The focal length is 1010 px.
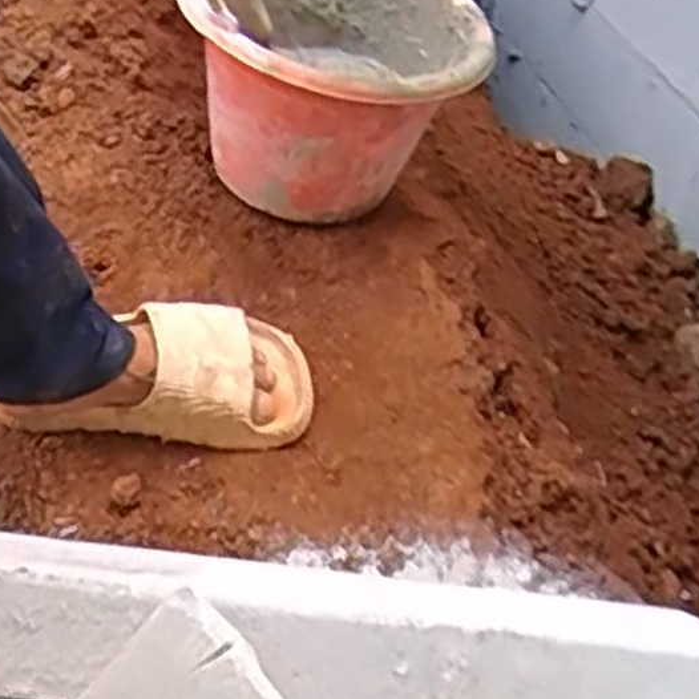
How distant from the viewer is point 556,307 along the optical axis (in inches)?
48.66

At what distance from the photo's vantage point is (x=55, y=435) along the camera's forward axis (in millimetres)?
886

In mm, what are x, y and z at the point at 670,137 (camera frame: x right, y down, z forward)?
(464, -309, 1484)

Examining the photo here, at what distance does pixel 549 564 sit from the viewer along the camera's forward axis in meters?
0.94

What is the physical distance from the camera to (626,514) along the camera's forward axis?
3.789 ft

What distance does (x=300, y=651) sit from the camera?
624mm

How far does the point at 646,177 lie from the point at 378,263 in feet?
2.44

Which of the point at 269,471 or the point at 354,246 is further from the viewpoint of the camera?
the point at 354,246

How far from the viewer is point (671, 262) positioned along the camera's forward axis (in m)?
1.45

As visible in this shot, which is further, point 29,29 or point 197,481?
point 29,29

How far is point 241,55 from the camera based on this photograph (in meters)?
0.82

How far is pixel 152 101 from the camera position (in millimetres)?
1011

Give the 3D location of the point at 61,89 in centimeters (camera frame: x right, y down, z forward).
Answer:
(-29.1, -26.2, 98.2)

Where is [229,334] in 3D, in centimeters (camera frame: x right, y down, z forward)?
(-10.8, -1.4, 89.6)

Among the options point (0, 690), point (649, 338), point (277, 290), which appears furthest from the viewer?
point (649, 338)

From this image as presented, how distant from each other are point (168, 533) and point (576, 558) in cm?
38.0

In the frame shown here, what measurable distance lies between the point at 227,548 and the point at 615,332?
0.63 metres

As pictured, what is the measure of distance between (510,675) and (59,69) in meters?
0.71

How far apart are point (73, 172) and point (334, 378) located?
332mm

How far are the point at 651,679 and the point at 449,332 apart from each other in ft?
1.28

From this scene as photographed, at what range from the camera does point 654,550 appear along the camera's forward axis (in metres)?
1.15

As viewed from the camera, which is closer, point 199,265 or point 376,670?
point 376,670

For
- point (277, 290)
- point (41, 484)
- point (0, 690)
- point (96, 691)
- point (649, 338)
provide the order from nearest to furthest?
point (96, 691) → point (0, 690) → point (41, 484) → point (277, 290) → point (649, 338)
